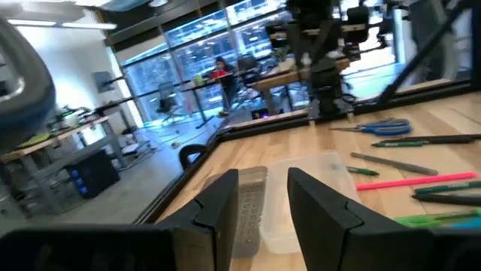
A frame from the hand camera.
Decreasing the gripper's distance from the green pen located at (438, 190) requires a lateral move to the right.
As seen in the photo, from the gripper the pink marker located at (464, 175) is off to the right.
